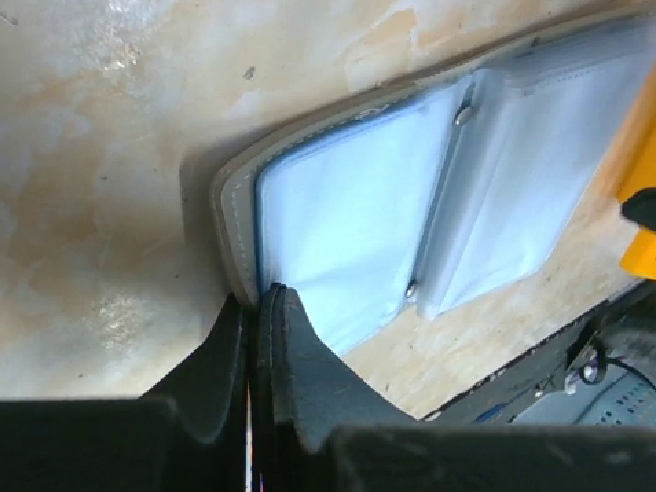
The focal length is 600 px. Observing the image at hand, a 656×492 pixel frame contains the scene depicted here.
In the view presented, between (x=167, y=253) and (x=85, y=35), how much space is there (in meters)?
0.053

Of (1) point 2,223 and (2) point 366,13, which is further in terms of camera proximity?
(2) point 366,13

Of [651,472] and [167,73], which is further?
[167,73]

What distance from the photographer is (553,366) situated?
19.69 inches

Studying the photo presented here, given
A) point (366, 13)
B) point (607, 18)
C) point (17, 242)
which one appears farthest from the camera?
point (607, 18)

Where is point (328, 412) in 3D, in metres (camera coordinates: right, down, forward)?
(0.000, 0.022, 0.079)

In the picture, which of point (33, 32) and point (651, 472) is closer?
point (651, 472)

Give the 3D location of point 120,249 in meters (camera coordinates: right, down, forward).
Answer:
(-0.042, 0.001, 0.115)

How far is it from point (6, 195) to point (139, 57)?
1.23 inches

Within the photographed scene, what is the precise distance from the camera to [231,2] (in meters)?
0.096

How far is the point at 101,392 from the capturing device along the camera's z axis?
14.1 centimetres

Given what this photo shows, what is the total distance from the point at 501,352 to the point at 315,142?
0.292 meters

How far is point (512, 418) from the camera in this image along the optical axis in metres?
0.516

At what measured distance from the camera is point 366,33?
0.122 metres

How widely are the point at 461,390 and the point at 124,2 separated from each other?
0.340 metres

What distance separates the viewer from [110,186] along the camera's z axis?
0.104m

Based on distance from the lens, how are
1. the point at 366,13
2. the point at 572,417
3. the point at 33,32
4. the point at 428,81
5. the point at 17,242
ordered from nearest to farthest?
1. the point at 33,32
2. the point at 17,242
3. the point at 366,13
4. the point at 428,81
5. the point at 572,417

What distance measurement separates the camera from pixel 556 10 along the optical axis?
0.540ft

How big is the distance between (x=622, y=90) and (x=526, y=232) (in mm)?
55

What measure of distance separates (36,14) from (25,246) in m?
0.042

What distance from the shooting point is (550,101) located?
165 millimetres

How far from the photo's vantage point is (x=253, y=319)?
0.425 ft

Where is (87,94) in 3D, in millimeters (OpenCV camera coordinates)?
(-38, -24, 89)
